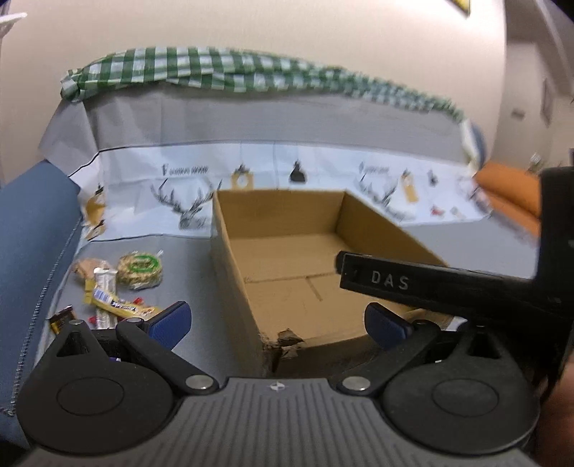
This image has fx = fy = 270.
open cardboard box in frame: yes
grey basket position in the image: not in this picture
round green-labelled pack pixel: (141, 269)
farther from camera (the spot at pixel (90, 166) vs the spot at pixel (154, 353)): the spot at pixel (90, 166)
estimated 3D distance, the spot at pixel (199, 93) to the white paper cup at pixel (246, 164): no white paper cup in this image
